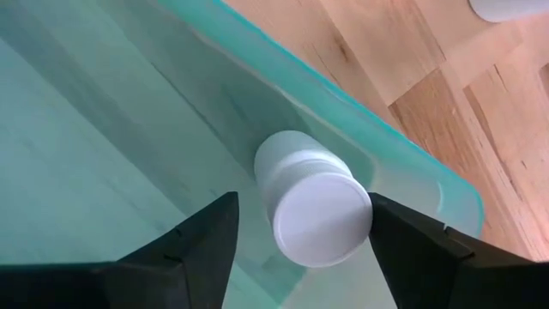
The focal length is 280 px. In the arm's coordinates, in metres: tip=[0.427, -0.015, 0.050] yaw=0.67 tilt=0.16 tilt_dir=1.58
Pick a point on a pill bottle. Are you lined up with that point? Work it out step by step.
Pill bottle: at (310, 199)
Going straight down, the gripper lands at: (306, 202)
Gap right in the picture ≈ -0.002 m
Gap up in the picture ≈ 0.009 m
Picture right, in the arm's axes = (cos(yaw), sin(yaw)) = (cos(0.67), sin(0.67)) = (0.784, 0.621)
Picture up, in the arm's axes = (-sin(yaw), cos(yaw)) = (-0.621, 0.784)
Move = gap right × picture right + gap up × picture up = -0.002 × (0.784, 0.621) + 0.009 × (-0.621, 0.784) = (-0.007, 0.006) m
Target = tip + move = (0.427, -0.015) + (-0.007, 0.006) = (0.420, -0.009) m
Distance to move = √((-0.007)² + 0.006²) = 0.009 m
Lined up (within 0.02 m)? 0.009 < 0.02, so yes
